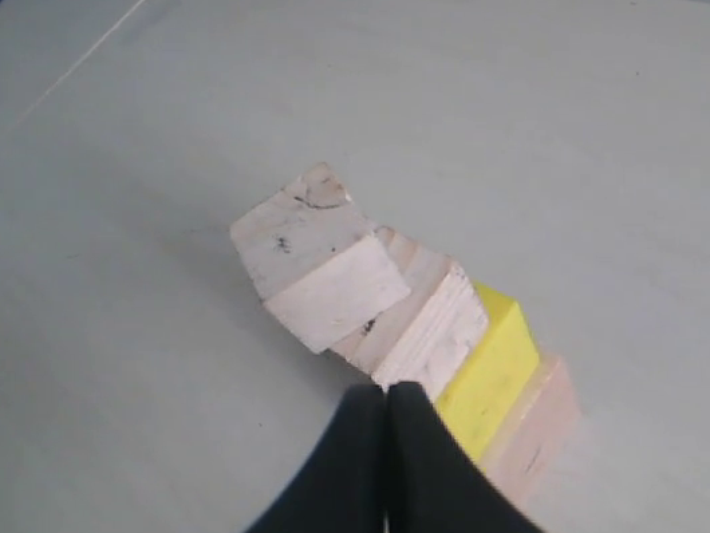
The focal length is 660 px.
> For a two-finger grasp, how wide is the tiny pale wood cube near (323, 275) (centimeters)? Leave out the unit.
4.0
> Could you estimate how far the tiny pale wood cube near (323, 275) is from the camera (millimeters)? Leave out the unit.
200
